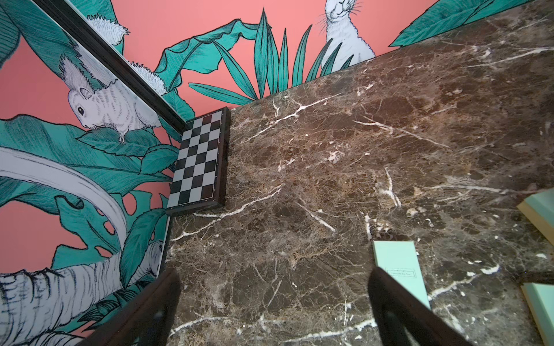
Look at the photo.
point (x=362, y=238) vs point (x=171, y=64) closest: point (x=362, y=238)
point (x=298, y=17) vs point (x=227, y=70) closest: point (x=298, y=17)
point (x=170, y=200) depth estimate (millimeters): 474
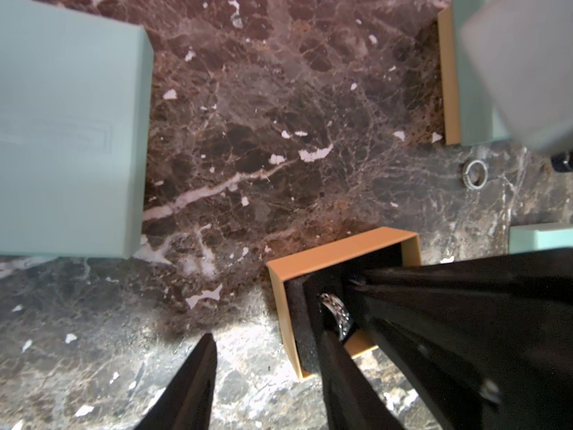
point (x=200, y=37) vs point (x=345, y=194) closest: point (x=200, y=37)
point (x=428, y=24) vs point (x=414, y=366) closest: point (x=414, y=366)
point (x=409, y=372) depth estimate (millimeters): 106
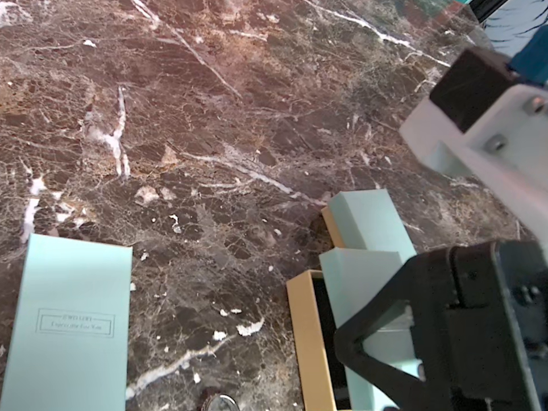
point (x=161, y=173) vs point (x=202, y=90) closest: point (x=161, y=173)
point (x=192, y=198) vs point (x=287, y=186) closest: point (x=192, y=198)
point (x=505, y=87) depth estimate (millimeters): 172
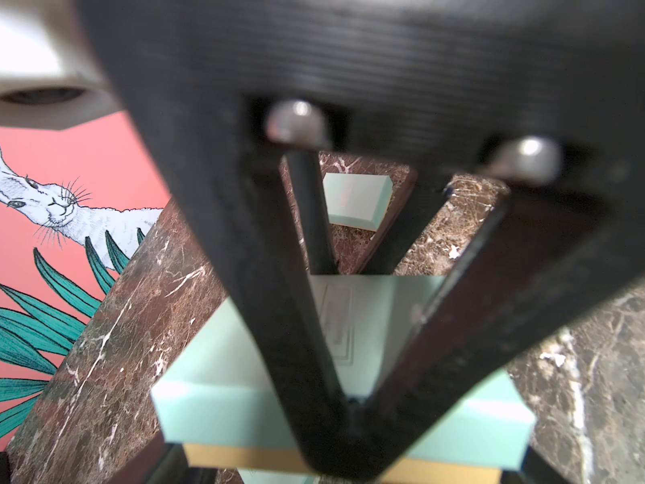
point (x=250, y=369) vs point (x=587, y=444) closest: point (x=250, y=369)
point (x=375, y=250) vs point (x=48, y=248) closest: point (x=375, y=250)
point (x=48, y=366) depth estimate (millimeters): 508
